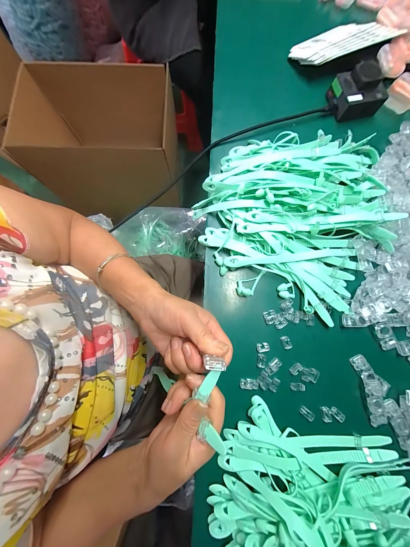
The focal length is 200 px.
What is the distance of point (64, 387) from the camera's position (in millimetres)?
195

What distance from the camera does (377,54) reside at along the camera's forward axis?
13.80 inches

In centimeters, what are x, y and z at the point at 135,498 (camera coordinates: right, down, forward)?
(-7.0, 22.7, 19.8)

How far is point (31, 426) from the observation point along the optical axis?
0.544 ft

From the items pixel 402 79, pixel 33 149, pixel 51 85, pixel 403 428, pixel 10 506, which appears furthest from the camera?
pixel 51 85

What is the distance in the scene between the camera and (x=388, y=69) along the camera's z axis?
344 mm

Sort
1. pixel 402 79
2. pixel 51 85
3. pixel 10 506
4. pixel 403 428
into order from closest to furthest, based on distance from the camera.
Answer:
1. pixel 10 506
2. pixel 403 428
3. pixel 402 79
4. pixel 51 85

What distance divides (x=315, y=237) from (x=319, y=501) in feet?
1.10

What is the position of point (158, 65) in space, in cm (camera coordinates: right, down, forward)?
(-16.0, -71.8, 67.5)

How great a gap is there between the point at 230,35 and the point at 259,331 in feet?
1.79

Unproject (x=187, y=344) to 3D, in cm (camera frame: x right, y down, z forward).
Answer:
(-1.8, 7.4, 20.4)

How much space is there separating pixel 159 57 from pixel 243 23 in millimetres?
437

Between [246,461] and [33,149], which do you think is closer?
[246,461]

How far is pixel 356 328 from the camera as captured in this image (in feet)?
0.96

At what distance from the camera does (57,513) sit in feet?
0.72

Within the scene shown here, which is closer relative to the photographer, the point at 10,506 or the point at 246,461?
the point at 10,506

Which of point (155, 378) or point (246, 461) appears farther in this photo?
point (155, 378)

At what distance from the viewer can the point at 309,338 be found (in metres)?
0.29

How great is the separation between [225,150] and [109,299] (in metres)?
0.32

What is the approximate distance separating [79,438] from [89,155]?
2.426 ft

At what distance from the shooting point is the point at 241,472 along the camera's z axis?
244 mm

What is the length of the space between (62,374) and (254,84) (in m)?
0.55

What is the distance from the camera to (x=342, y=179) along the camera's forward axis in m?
0.31
